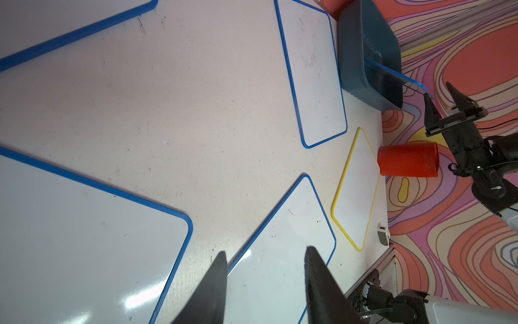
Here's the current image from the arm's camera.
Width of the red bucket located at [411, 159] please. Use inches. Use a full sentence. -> To grasp the red bucket located at [411, 159], the gripper must open about 4.2in.
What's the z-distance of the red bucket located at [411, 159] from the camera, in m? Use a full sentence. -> The red bucket located at [411, 159] lies at roughly 0.590m from the camera.
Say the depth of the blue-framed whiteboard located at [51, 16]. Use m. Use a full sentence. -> Seen from the camera, the blue-framed whiteboard located at [51, 16] lies at a depth of 0.164m.
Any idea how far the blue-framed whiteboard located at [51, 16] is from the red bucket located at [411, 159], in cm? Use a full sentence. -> Measured in 3D, the distance from the blue-framed whiteboard located at [51, 16] to the red bucket located at [411, 159] is 81.5cm.
